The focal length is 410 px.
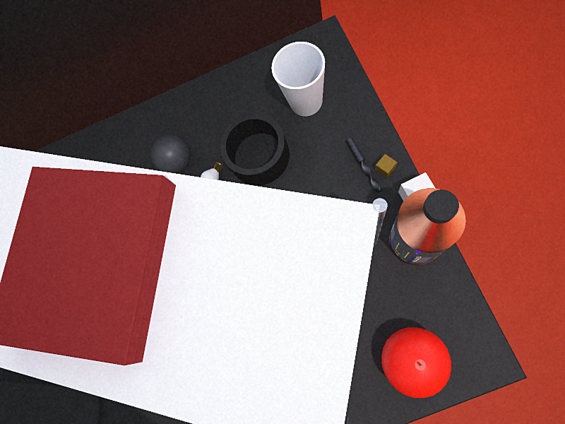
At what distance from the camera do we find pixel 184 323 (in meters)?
0.392

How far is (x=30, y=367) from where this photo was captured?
40.7 centimetres

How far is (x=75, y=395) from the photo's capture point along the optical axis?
1.880 feet

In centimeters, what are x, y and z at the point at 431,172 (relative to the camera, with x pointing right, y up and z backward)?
(49.3, 12.9, -136.4)

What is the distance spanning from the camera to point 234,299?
1.279 feet

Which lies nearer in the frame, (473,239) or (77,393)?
(77,393)

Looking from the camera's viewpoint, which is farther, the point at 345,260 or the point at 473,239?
the point at 473,239

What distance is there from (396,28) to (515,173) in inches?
26.31

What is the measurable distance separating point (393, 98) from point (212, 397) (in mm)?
1300

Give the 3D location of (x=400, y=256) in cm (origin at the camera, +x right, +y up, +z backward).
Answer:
(15.2, -5.8, -53.3)

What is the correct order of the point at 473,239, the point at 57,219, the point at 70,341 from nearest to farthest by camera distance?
1. the point at 70,341
2. the point at 57,219
3. the point at 473,239

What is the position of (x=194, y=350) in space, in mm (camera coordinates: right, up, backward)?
(-82, -128, -384)

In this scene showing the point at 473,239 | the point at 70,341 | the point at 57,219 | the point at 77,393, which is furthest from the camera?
the point at 473,239

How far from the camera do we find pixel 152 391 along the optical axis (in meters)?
0.381

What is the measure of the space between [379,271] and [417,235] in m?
0.143

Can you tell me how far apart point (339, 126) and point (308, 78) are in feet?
0.276

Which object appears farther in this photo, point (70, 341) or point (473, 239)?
point (473, 239)

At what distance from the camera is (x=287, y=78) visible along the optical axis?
0.601 metres

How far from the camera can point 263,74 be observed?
0.662m

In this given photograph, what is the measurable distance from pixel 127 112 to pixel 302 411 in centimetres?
54.7

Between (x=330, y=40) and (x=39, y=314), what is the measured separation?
548 millimetres

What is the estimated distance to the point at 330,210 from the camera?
1.298 feet

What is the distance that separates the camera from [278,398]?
361 millimetres
